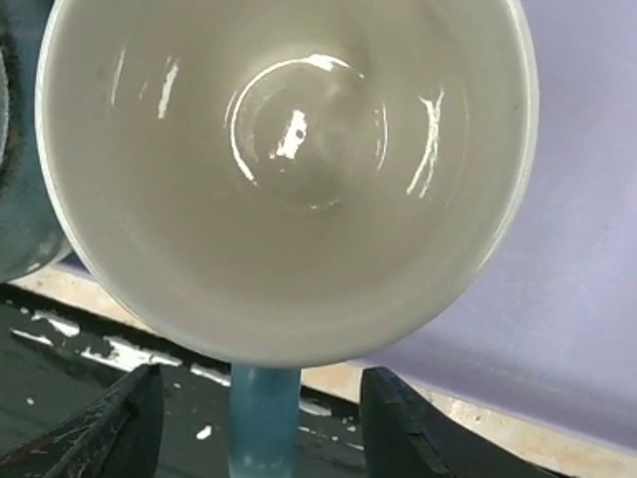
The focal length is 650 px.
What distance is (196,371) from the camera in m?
0.22

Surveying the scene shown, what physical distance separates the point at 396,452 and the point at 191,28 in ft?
0.29

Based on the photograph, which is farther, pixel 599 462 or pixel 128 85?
pixel 599 462

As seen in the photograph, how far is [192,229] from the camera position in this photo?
13.3 centimetres

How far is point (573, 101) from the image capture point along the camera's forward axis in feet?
0.67

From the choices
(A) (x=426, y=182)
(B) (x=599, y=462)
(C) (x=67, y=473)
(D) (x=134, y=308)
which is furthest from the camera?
(B) (x=599, y=462)

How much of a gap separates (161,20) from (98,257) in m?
0.05

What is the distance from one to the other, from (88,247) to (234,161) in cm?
5.3

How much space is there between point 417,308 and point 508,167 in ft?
0.09

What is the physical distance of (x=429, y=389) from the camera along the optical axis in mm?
210

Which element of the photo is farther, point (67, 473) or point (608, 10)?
point (608, 10)

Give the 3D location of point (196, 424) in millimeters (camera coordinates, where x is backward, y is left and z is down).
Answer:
(-222, 43, 65)

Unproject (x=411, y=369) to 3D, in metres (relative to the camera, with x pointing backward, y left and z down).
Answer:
(-0.214, -0.031, 0.043)

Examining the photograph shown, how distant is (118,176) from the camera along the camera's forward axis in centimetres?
12.1

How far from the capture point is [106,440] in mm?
97

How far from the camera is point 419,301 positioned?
109 mm

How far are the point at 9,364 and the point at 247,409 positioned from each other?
0.14m

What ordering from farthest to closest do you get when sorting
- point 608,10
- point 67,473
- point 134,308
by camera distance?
point 608,10 > point 134,308 > point 67,473

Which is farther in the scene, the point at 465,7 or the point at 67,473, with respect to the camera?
the point at 465,7

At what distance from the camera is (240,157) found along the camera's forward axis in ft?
0.51

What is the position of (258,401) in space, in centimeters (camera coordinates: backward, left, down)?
(-12.4, 1.2, 3.2)

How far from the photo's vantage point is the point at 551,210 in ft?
0.69

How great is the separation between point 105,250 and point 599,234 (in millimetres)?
159
